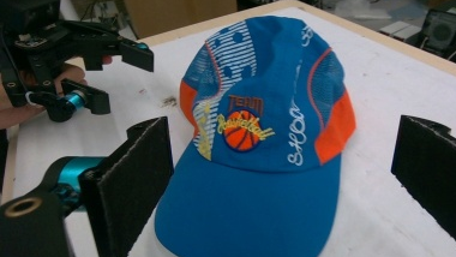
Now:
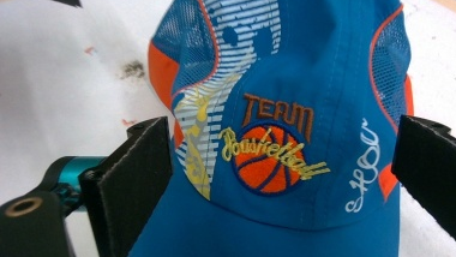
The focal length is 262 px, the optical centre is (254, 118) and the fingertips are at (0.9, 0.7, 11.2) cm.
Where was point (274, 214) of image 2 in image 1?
[246, 164]
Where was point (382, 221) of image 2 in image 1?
[319, 177]
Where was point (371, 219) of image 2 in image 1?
[311, 172]
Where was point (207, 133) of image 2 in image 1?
[209, 119]
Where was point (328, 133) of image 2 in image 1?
[271, 111]
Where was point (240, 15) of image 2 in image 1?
[233, 59]
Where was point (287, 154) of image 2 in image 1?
[251, 125]
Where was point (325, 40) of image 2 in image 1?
[269, 65]
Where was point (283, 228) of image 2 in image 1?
[252, 173]
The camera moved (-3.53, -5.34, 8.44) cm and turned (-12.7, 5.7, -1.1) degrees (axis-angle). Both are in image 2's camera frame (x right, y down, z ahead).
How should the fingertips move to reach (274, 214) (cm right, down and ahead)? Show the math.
Match in image 1: (246, 164)
Lens distortion: small
Without the rotation = (246, 164) rotated by (12.7, -5.7, 1.1) degrees = (220, 105)
Shift in y = 105 − 214 = -109 px
Pixels from centre = 105 − 118 = -13 px
Depth = (focal length × move down − pixels from centre × move ahead) ÷ shift = (262 × (-5.34) − (-13) × 8.44) ÷ (-109) = (-1399.08 − (-109.72)) ÷ (-109) = -1289.36 ÷ (-109) = 11.8 cm
Right of the camera = (x − centre x) × depth ÷ focal length = (274 − 254) × 11.8 ÷ 262 = 0.9 cm
Down from the camera = (y − centre y) × depth ÷ focal length = (214 − 118) × 11.8 ÷ 262 = 4.3 cm
From the fingertips = (right, down, depth) − fingertips = (0.9, 4.3, 11.8) − (0.9, 0.7, 11.2) = (0.0, 3.6, 0.6) cm
Would the fingertips close on that exact spot? no
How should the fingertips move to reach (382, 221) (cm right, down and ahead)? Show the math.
Match in image 1: (319, 177)
Lens distortion: small
Without the rotation = (319, 177) rotated by (12.7, -5.7, 1.1) degrees = (290, 118)
Shift in y = 118 − 221 = -103 px
Pixels from centre = 118 − 118 = 0 px
Depth = (focal length × move down − pixels from centre × move ahead) ÷ shift = (262 × (-5.34) − 0 × 8.44) ÷ (-103) = (-1399.08 − 0) ÷ (-103) = -1399.08 ÷ (-103) = 13.6 cm
Right of the camera = (x − centre x) × depth ÷ focal length = (382 − 254) × 13.6 ÷ 262 = 6.6 cm
Down from the camera = (y − centre y) × depth ÷ focal length = (221 − 118) × 13.6 ÷ 262 = 5.3 cm
From the fingertips = (right, down, depth) − fingertips = (6.6, 5.3, 13.6) − (0.9, 0.7, 11.2) = (5.7, 4.6, 2.4) cm
Would the fingertips close on that exact spot? no
